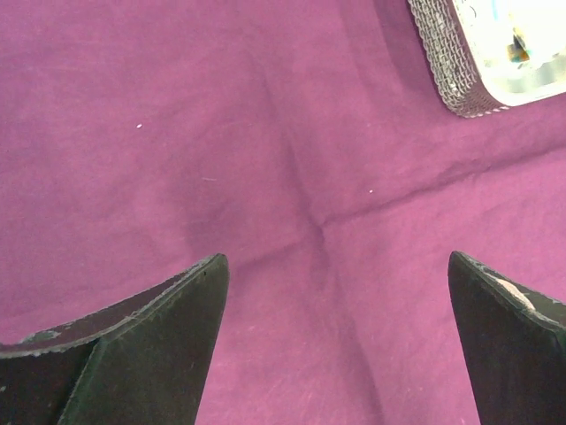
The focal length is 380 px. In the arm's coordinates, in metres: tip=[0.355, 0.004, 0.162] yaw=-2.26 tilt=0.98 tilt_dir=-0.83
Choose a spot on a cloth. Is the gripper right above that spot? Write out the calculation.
Cloth: at (187, 130)
Spot straight below the gripper: (298, 253)
Offset right in the picture ~ -0.082 m
Offset up in the picture ~ 0.090 m
Picture right, in the arm's axes = (cos(yaw), sin(yaw)) = (cos(-2.26), sin(-2.26)) = (-0.636, -0.772)
Picture up, in the arm's axes = (-sin(yaw), cos(yaw)) = (0.772, -0.636)
Move = offset right * picture right + offset up * picture up = -0.082 * (-0.636, -0.772) + 0.090 * (0.772, -0.636) = (0.122, 0.006) m
Target = tip + move = (0.355, 0.004) + (0.122, 0.006) = (0.477, 0.010) m
Distance to move = sqrt(0.122**2 + 0.006**2) = 0.122 m
Lined up (within 0.02 m)? 0.122 >= 0.02, so no
